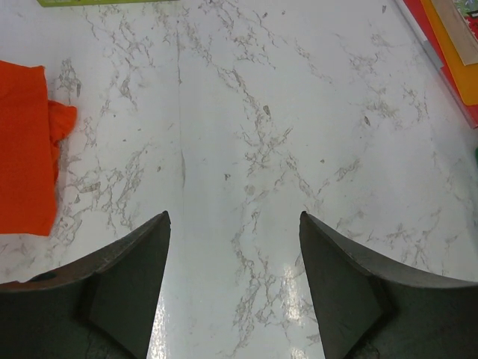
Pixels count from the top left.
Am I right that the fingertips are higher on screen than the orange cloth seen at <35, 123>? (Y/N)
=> N
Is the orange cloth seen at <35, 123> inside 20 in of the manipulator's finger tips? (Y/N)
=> Y
